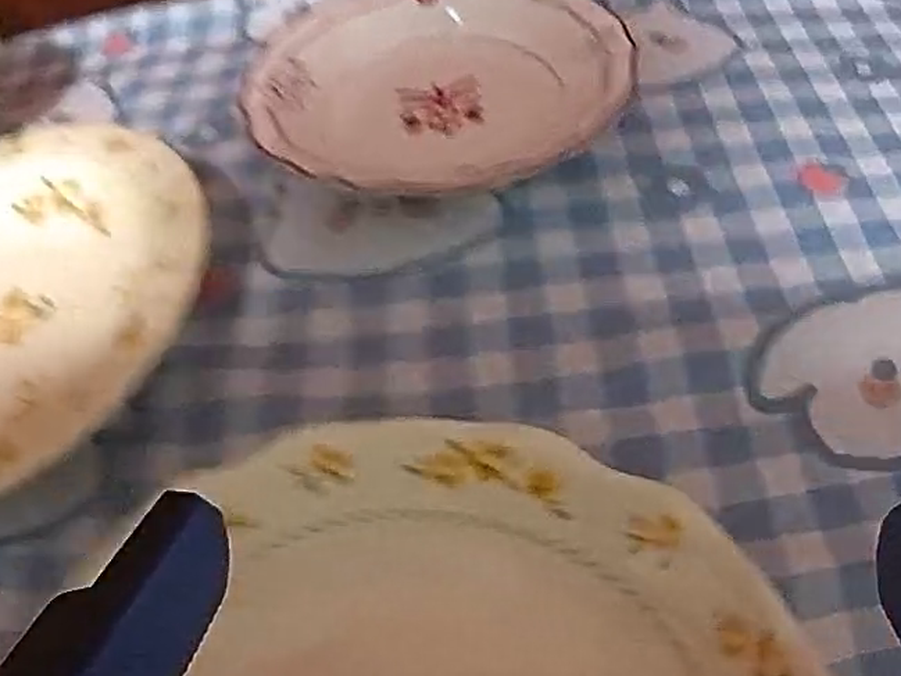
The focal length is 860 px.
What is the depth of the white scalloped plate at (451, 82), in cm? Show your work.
Real size: about 17.3 cm
Edges: (240, 105), (633, 65)
Apparent size = sqrt((633 - 240)^2 + (105 - 65)^2) = 395 px
Depth = focal length * real size / apparent size = 860 * 17.3 / 395 = 37.7 cm
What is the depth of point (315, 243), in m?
0.34
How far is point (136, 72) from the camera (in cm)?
44.3
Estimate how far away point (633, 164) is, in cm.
36.7
